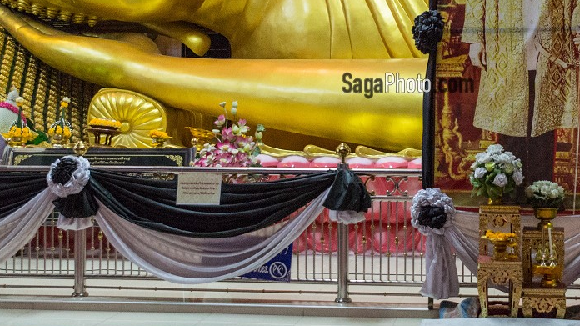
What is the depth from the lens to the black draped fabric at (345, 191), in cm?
469.5
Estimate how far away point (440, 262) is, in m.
4.602
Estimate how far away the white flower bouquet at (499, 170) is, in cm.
443.8
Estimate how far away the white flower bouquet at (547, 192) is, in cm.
438.3
